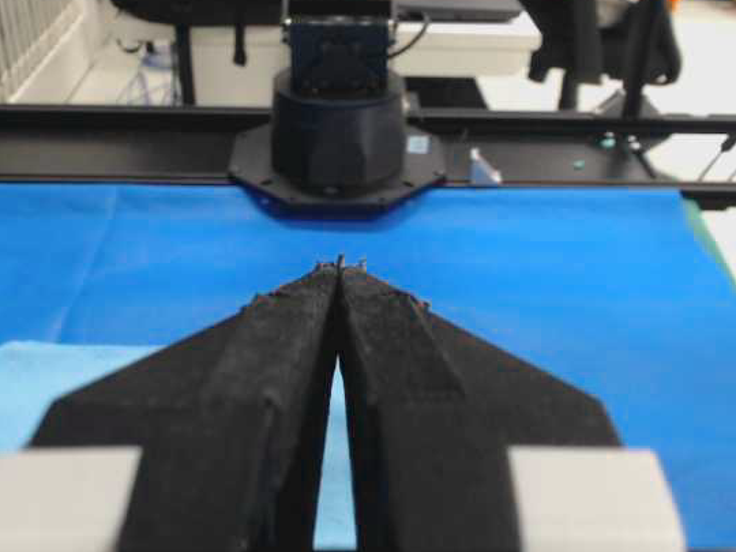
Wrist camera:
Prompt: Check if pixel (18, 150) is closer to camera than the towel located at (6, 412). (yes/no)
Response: no

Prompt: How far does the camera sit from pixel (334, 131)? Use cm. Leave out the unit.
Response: 73

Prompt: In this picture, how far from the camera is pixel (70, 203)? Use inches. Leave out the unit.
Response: 32

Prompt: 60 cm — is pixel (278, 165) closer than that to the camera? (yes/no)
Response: no

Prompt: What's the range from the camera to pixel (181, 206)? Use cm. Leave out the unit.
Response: 80

